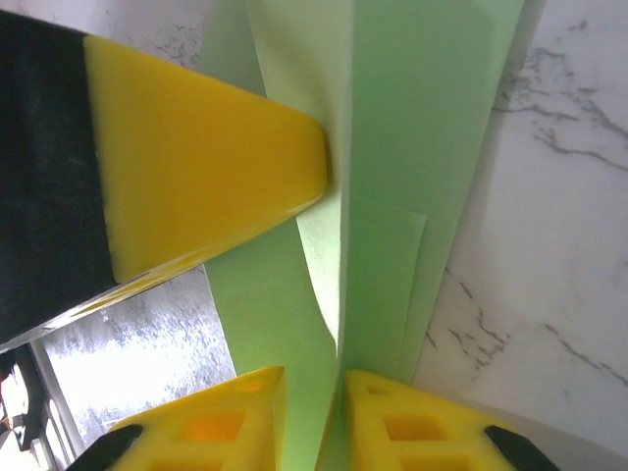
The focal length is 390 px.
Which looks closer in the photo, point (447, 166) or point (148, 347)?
point (447, 166)

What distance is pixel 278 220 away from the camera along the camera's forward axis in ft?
0.239

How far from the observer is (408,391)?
0.251ft

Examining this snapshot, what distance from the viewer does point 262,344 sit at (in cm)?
11.5

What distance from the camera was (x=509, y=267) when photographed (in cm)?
7.1

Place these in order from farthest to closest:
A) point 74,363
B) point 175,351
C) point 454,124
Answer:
1. point 74,363
2. point 175,351
3. point 454,124

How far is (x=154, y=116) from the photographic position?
0.055m

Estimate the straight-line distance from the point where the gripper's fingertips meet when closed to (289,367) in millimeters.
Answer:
17

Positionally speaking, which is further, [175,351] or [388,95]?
[175,351]

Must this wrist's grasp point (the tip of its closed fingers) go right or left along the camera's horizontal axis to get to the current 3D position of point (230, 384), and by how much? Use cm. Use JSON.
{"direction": "left", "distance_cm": 1.8}

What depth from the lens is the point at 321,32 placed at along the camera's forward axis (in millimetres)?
84

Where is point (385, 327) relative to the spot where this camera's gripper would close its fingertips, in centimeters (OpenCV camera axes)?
(1.5, -1.6, -0.7)

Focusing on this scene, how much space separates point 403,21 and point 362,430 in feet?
0.253

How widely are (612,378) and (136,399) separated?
0.613 feet

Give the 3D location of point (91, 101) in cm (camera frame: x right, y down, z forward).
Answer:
(-3.0, -1.9, 5.2)

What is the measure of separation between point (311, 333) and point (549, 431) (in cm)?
5.6

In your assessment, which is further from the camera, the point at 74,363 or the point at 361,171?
the point at 74,363

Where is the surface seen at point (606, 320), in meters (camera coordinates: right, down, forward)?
(0.047, 0.013, 0.062)

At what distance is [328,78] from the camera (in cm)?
8.3

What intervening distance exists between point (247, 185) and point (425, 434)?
0.182 feet

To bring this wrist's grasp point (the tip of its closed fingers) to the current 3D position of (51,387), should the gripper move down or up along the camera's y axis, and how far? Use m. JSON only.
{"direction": "down", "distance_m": 0.073}

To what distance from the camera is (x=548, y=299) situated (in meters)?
0.067

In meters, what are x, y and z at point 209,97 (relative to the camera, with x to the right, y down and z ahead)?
(-0.016, -0.022, 0.059)

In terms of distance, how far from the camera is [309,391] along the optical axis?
10.5 centimetres

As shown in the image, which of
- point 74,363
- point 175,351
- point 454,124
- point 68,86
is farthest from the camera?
point 74,363

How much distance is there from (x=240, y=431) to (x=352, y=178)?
55 mm
